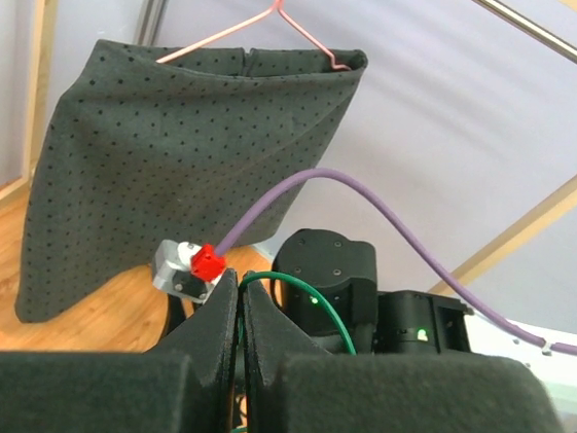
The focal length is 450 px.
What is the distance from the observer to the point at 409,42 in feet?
2.041

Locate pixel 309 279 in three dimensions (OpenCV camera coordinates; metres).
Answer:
(0.013, 0.042, 0.304)

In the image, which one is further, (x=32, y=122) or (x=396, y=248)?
(x=396, y=248)

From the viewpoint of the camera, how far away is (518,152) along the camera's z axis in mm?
643

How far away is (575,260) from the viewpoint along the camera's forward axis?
0.690 meters

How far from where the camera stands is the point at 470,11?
22.84 inches

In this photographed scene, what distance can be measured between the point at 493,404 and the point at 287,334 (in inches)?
2.26

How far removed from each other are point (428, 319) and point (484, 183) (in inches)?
15.52

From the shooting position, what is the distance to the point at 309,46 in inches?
26.17

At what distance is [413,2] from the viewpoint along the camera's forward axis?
0.597 metres

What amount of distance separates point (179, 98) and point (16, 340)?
39.5 centimetres

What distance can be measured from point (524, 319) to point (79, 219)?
27.89 inches

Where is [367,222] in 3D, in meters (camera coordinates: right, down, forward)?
(0.135, 0.011, 0.793)

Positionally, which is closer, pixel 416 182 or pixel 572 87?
pixel 572 87

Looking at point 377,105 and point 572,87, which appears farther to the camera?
point 377,105

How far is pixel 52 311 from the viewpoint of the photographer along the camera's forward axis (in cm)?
54.1

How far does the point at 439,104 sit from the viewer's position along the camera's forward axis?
0.649 metres
